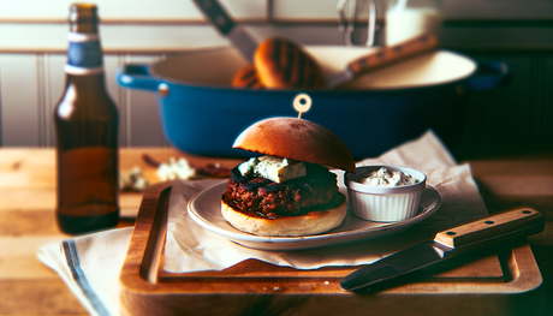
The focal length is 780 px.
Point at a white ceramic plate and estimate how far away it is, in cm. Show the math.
Location: (333, 237)
Opposite edges: (194, 220), (429, 215)
Size in pixels = √((429 − 194)² + (220 − 215)²) = 235 px
True size ≈ 19.9 cm
Distance = focal length × true size / size in pixels = 780 × 19.9 / 235 = 66.1 cm
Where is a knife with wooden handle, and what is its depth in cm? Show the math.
Location: (449, 245)
Opposite edges: (340, 284), (542, 216)
Size in pixels = √((542 − 340)² + (284 − 216)²) = 213 px
True size ≈ 17.5 cm
Distance = focal length × true size / size in pixels = 780 × 17.5 / 213 = 64.1 cm
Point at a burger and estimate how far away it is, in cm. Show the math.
Location: (287, 179)
Opposite edges: (235, 227), (336, 135)
Size in pixels = √((336 − 235)² + (227 − 135)²) = 137 px
True size ≈ 11.5 cm
Distance = focal length × true size / size in pixels = 780 × 11.5 / 137 = 65.5 cm
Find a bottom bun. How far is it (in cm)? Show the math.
Location: (286, 221)
Opposite edges: (225, 219), (343, 220)
Size in pixels = √((343 − 225)² + (220 − 219)²) = 118 px
True size ≈ 9.6 cm
Distance = focal length × true size / size in pixels = 780 × 9.6 / 118 = 63.5 cm
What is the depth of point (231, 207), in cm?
66.2
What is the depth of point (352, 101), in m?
0.89
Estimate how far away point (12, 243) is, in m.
0.75
